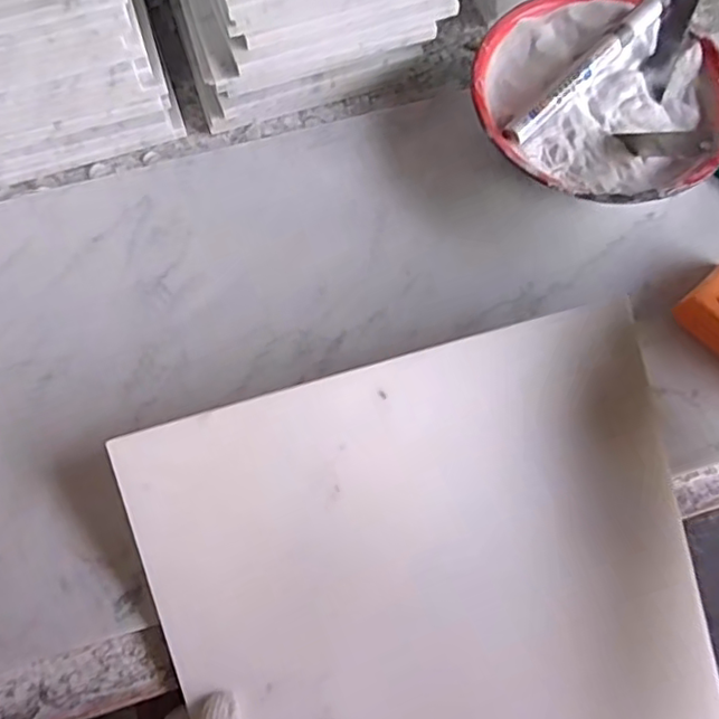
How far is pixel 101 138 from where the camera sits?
1.477ft

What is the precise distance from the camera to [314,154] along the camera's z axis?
1.530 ft

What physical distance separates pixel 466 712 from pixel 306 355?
22.7 cm

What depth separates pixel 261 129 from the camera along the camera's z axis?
48.0cm

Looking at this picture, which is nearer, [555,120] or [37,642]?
[37,642]

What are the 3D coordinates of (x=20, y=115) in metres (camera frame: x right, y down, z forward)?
(-0.220, -0.157, 0.407)

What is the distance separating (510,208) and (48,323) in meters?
0.326

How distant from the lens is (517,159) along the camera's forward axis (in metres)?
0.417

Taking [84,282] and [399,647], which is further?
[84,282]

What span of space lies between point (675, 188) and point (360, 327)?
0.698 ft

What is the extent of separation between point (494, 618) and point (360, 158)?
31.6cm

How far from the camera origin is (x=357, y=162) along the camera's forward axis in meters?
0.466

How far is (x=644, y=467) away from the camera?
39.4cm

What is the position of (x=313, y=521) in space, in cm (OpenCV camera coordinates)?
(-2.7, 9.1, 36.4)

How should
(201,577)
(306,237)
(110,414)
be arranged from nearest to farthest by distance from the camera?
1. (201,577)
2. (110,414)
3. (306,237)

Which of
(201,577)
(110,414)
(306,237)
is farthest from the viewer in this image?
(306,237)

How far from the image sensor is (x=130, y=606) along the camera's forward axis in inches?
14.30

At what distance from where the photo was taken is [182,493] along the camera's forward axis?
13.87 inches

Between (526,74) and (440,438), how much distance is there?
0.854 feet

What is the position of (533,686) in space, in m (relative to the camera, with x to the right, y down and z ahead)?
(0.096, 0.183, 0.368)

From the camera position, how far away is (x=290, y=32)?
0.407m

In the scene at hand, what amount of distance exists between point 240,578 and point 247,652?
0.042 metres

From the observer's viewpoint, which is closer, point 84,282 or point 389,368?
point 389,368
